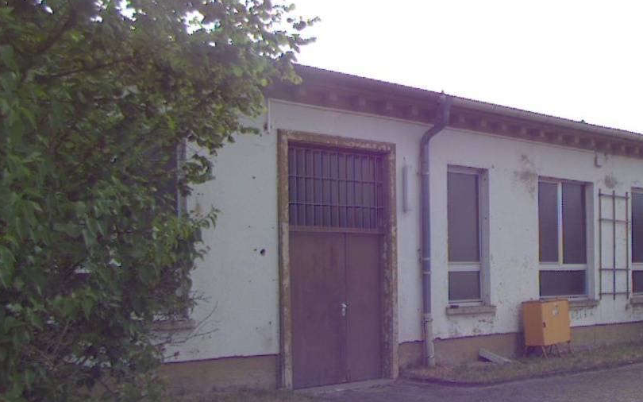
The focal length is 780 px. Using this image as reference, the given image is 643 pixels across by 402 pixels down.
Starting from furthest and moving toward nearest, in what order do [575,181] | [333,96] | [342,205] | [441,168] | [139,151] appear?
[575,181] > [342,205] > [441,168] > [333,96] > [139,151]

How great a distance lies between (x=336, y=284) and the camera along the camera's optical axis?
11.3 metres

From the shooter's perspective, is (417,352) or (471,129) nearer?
(417,352)

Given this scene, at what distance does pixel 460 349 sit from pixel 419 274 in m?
1.52

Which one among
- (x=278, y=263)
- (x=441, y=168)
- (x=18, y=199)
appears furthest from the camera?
(x=441, y=168)

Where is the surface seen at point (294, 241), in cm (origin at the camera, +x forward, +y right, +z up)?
(1095, -35, -54)

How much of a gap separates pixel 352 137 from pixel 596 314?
6.60m

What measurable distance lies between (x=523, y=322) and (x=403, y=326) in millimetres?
2542

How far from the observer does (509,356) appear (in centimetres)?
1253

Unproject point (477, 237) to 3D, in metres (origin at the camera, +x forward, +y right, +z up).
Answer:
(13.03, 2.66, -0.59)

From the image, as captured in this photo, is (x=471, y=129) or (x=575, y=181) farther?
(x=575, y=181)

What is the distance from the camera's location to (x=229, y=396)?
31.4 feet

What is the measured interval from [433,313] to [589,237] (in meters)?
4.39

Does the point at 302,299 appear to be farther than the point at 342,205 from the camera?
No

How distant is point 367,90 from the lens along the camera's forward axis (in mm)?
11199

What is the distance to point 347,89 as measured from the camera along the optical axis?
11079 mm

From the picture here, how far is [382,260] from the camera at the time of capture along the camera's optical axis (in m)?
11.6

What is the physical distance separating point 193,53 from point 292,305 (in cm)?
700

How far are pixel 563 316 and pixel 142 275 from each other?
1073cm

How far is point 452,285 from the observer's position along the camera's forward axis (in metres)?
14.2

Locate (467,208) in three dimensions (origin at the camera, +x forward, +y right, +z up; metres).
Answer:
(14.05, 2.68, -0.12)

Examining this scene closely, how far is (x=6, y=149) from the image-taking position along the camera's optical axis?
335 cm

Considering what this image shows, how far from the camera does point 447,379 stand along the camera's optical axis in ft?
35.1
